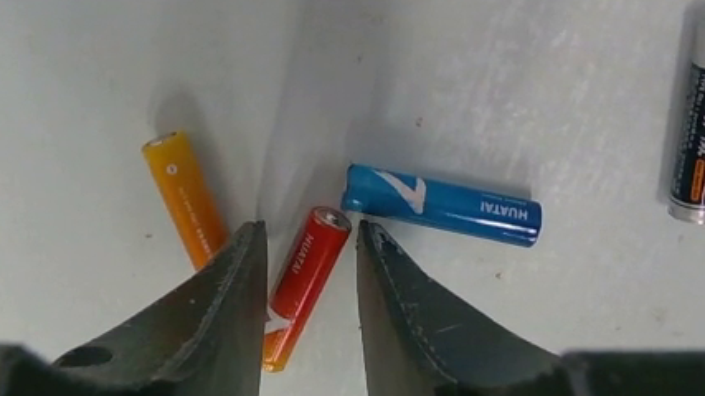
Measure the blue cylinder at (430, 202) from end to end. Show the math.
Real size ≈ 4.2 cm
Endpoints: (347, 186), (540, 225)
Size in the image = √((540 - 347)² + (225 - 186)²) = 197 px
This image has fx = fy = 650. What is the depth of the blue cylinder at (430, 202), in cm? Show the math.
Depth = focal length × real size / size in the image = 650 × 4.2 / 197 = 13.9 cm
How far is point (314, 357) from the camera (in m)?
0.165
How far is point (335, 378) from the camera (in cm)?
16.6
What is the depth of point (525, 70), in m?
0.135
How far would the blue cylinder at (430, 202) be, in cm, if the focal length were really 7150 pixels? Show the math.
Depth = focal length × real size / size in the image = 7150 × 4.2 / 197 = 152.4 cm
